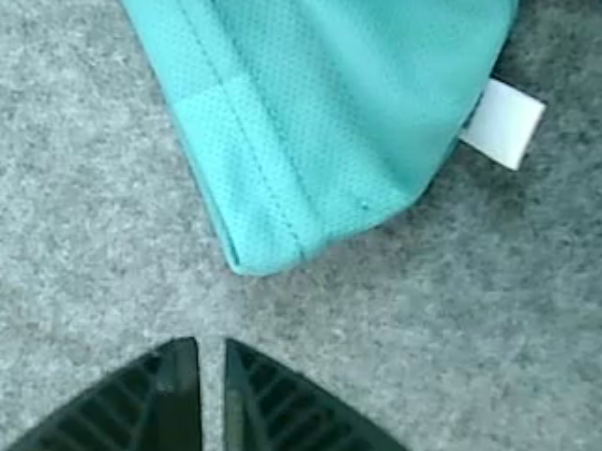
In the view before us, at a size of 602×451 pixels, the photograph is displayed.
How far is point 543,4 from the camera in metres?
0.171

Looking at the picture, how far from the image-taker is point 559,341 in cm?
18.4

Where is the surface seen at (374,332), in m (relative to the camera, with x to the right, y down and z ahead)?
(0.016, 0.023, 0.188)

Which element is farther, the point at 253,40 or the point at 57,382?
the point at 57,382

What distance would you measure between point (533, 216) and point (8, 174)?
0.379ft

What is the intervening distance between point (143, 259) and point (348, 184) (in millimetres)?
51

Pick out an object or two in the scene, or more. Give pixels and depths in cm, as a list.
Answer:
- teal shirt [305, 14]: 15.9 cm

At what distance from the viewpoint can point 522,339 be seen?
0.185 metres

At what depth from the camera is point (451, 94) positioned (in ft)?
0.530

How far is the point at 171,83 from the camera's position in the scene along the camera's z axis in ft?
0.574

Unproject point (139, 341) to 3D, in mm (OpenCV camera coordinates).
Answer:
(-37, 27, 194)

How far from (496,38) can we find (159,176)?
0.250 ft

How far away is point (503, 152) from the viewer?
0.164m

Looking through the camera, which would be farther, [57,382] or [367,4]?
[57,382]

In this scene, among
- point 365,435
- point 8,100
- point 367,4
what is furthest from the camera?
point 8,100

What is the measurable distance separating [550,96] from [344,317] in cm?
6.3

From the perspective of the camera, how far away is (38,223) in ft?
0.624

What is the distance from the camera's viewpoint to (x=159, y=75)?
17.5 centimetres
